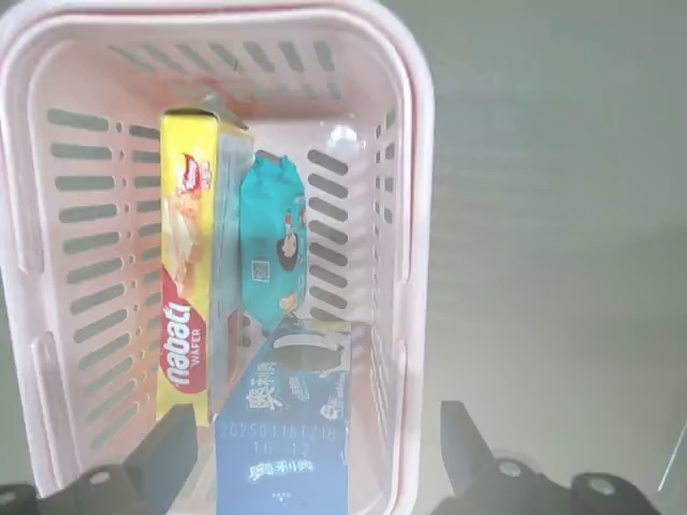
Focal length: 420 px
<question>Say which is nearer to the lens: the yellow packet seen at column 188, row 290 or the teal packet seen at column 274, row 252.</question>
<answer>the yellow packet</answer>
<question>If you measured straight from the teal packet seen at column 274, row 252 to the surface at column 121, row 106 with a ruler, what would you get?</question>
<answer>around 12.9 centimetres</answer>
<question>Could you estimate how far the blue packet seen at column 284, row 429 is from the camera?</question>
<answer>around 17.6 centimetres</answer>
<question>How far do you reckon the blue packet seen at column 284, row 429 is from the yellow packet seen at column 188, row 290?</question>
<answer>around 11.3 centimetres</answer>
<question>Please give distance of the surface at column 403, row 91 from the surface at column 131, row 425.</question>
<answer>around 26.1 centimetres</answer>
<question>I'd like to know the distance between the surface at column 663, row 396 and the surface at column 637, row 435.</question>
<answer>around 4.0 centimetres</answer>
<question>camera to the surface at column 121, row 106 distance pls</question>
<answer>around 25.1 centimetres</answer>
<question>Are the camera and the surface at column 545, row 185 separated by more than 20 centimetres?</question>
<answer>yes</answer>
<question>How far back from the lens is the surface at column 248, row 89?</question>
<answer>around 26.8 centimetres</answer>
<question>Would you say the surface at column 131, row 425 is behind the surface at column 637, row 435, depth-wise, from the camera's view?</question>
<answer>no</answer>
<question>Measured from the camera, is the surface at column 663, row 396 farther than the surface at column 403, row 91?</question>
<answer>yes</answer>
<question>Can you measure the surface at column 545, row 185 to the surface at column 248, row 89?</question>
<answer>around 22.9 centimetres</answer>
